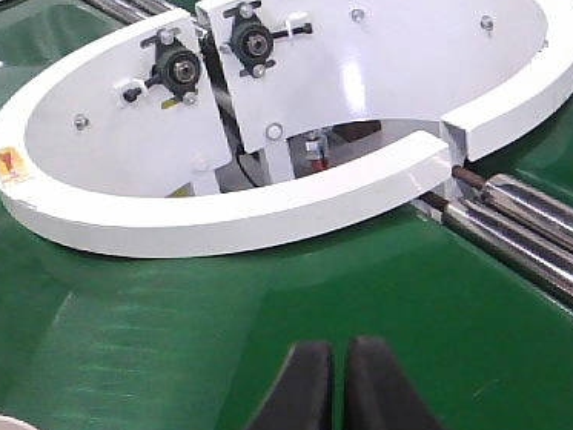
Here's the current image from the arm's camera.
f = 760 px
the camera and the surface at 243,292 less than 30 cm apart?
No
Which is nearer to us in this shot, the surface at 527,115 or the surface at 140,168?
The surface at 527,115
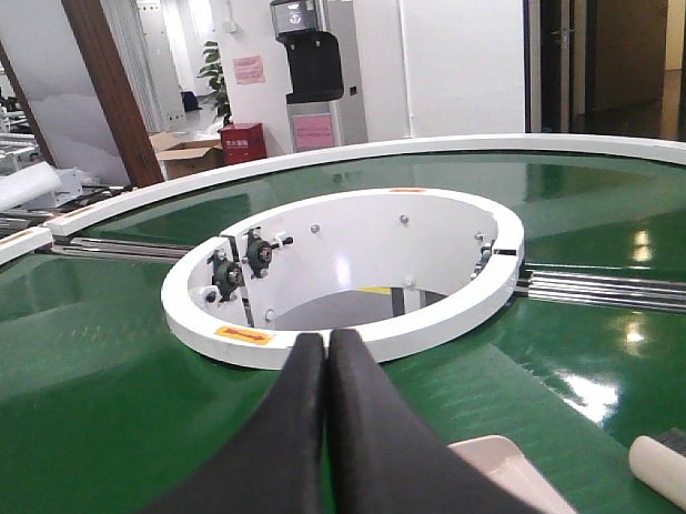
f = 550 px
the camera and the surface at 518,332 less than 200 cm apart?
Yes
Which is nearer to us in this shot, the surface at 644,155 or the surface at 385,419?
The surface at 385,419
